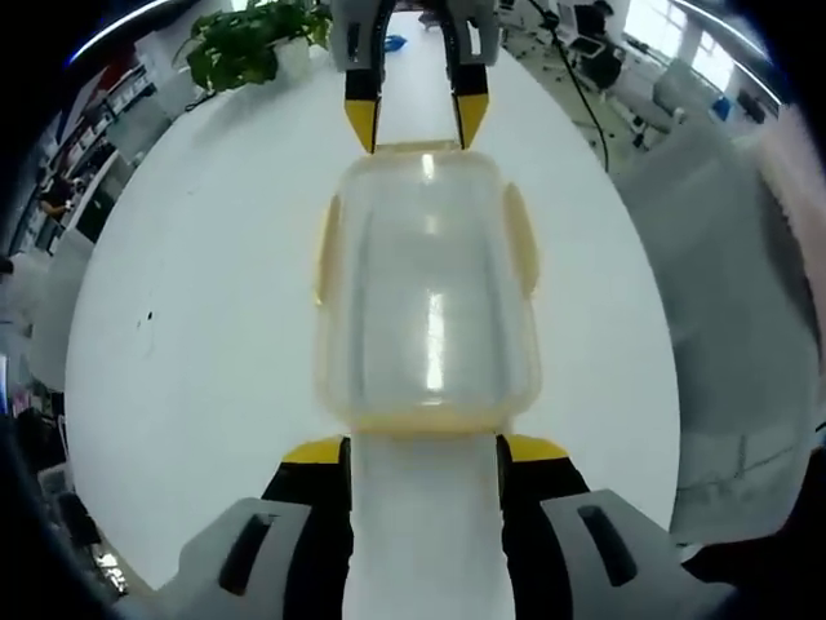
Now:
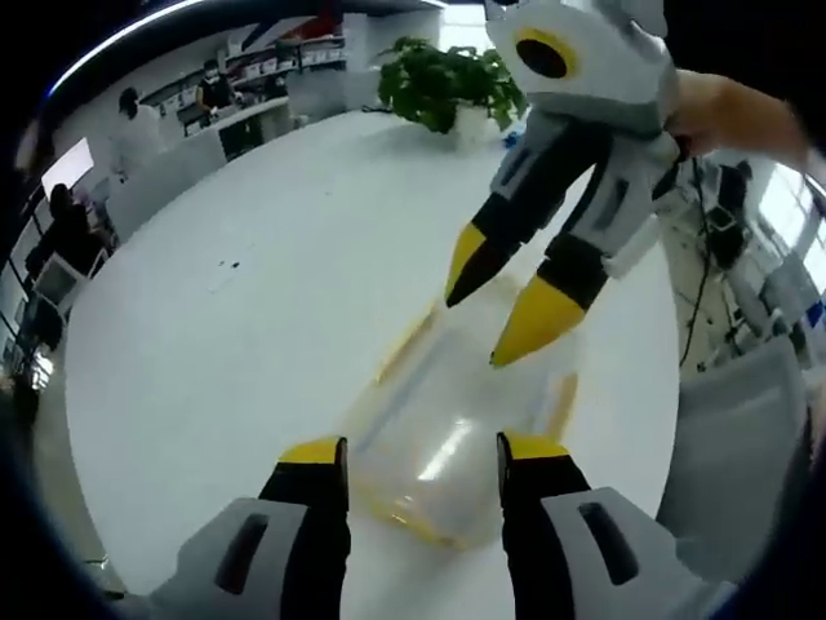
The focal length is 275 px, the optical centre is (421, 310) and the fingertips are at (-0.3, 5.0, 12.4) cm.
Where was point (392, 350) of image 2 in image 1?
[317, 259]
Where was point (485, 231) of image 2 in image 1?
[367, 98]
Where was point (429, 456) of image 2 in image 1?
[423, 353]
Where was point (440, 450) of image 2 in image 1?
[429, 336]
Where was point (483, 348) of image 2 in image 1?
[409, 218]
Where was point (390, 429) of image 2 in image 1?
[369, 347]
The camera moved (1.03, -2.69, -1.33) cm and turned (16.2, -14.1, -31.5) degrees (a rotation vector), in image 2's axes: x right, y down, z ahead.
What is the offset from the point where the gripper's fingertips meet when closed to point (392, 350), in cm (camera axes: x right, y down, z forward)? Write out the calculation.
In image 1: (317, 259)
Lens distortion: too large to triangulate
Estimated depth ≈ 24.8 cm
Right of the camera = (x − centre x) × depth / focal length = (392 − 421) × 24.8 / 275 = -2.6 cm
Down from the camera = (y − centre y) × depth / focal length = (350 − 310) × 24.8 / 275 = 3.6 cm
From the fingertips = (right, down, depth) − fingertips = (-2.6, 3.6, 24.8) − (-0.3, 5.0, 12.4) = (-2.3, -1.4, 12.4) cm
If I closed now, would that point be between the fingertips? no
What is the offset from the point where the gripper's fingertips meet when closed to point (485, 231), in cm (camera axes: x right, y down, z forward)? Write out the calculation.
In image 1: (367, 98)
Lens distortion: too large to triangulate
Estimated depth ≈ 14.4 cm
Right of the camera ≈ 3.5 cm
Down from the camera ≈ -4.3 cm
From the fingertips = (right, down, depth) − fingertips = (3.5, -4.3, 14.4) − (-0.3, 5.0, 12.4) = (3.8, -9.3, 2.0) cm
If I closed now, would that point be between the fingertips? no
